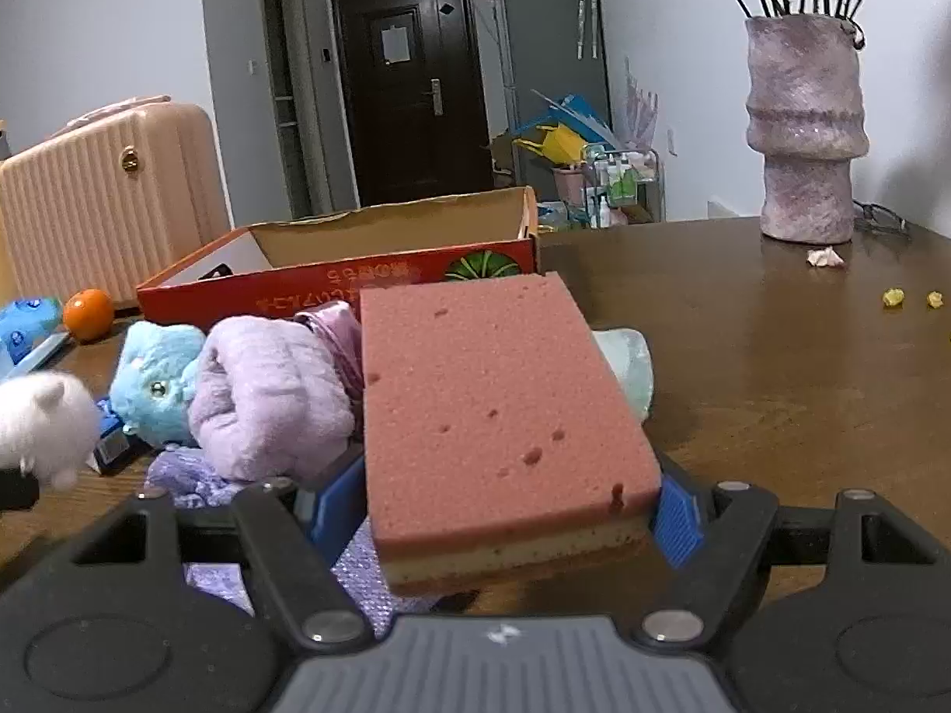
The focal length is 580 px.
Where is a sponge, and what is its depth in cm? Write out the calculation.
Pixel: (501, 421)
Opposite edges: (366, 446), (638, 419)
Apparent span = sqrt((638 - 366)**2 + (446 - 419)**2) = 273 px
Physical span ~ 6.3 cm
Depth = focal length * physical span / apparent span = 580 * 6.3 / 273 = 13.4 cm
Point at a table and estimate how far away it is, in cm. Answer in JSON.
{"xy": [855, 421], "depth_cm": 26.5}
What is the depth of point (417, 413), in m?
0.134
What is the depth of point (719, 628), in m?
0.057
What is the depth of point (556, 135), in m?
2.685
